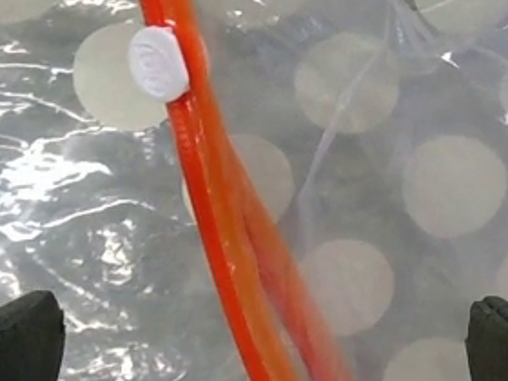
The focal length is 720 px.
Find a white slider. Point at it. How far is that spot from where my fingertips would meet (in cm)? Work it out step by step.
Where the fingertips would meet: at (276, 304), depth ~ 14.9 cm
White slider: at (156, 66), depth ~ 14.9 cm
Ahead = object depth - fingertip depth = 14.9 - 14.9 = 0.0 cm
Right of the fingertips ~ -2.5 cm
Down from the fingertips ~ -5.0 cm
Total distance = sqrt(ahead**2 + right**2 + down**2) = sqrt(0.0**2 + (-2.5)**2 + (-5.0)**2) = 5.6 cm
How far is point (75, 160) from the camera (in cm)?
20.0
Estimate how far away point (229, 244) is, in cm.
16.0
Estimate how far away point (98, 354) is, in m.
0.208
